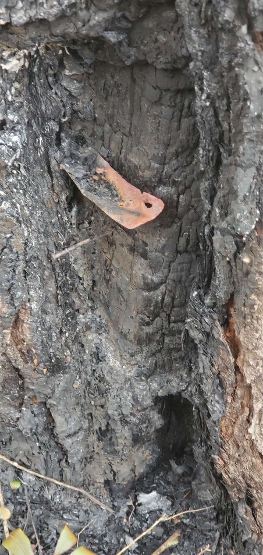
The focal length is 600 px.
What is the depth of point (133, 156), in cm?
62.8
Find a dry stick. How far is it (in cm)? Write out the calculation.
Pixel: (75, 247)
Edge pixels: (51, 258), (108, 232)
Apparent span = sqrt((108 - 51)**2 + (258 - 232)**2) = 63 px
Actual span ~ 7.3 cm
Distance = focal length * actual span / apparent span = 600 * 7.3 / 63 = 69.5 cm
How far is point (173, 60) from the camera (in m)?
0.57
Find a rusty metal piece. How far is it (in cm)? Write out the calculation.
Pixel: (112, 191)
Edge pixels: (64, 160), (154, 218)
Apparent span = sqrt((154 - 64)**2 + (218 - 160)**2) = 107 px
Actual span ~ 11.5 cm
Distance = focal length * actual span / apparent span = 600 * 11.5 / 107 = 64.5 cm
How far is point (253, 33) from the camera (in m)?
0.51
